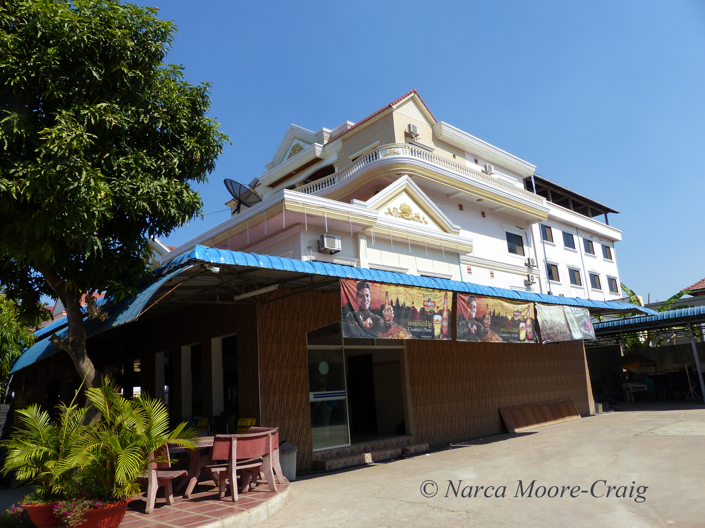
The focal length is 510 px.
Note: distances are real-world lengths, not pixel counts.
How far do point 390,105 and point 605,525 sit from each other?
19.1 meters

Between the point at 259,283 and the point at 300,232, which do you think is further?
the point at 300,232

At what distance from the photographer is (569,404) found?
18.7m

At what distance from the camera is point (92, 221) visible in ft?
22.5

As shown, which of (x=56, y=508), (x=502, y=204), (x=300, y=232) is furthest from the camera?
(x=502, y=204)

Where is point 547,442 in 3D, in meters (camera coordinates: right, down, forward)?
(4.78, 4.39, 12.39)

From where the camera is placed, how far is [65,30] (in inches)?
279

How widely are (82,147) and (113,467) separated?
4284 millimetres

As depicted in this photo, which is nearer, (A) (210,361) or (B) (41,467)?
(B) (41,467)

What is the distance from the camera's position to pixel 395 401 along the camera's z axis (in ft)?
48.8

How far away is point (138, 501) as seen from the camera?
741cm

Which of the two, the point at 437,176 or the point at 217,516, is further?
the point at 437,176

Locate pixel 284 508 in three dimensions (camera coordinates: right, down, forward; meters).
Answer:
(-0.96, 3.47, 7.16)

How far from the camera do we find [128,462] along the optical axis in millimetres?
5703

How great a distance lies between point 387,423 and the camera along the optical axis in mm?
15336

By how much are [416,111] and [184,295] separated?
1627cm

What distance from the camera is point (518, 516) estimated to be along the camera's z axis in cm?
605

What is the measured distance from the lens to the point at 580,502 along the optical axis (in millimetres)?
6512

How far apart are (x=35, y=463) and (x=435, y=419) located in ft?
31.2

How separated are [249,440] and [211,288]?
149 inches

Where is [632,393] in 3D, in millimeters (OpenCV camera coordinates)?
(13149, 6098, 23703)

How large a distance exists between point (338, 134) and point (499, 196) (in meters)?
8.21

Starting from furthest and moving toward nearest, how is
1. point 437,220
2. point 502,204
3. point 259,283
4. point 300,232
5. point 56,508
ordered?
point 502,204 > point 437,220 > point 300,232 > point 259,283 > point 56,508
